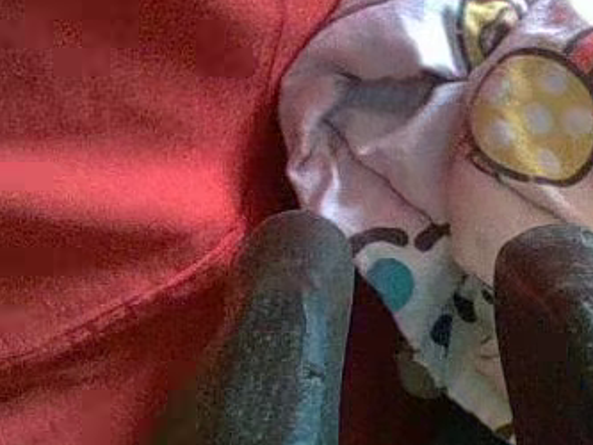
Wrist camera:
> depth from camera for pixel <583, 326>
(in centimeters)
Approximately 7cm.
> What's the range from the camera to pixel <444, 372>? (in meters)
Approximately 0.34m.
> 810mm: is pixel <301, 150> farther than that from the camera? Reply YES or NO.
NO.
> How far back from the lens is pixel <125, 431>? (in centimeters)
Approximately 35cm.
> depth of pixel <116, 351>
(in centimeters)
Approximately 32cm.
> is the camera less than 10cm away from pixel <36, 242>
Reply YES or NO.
NO.
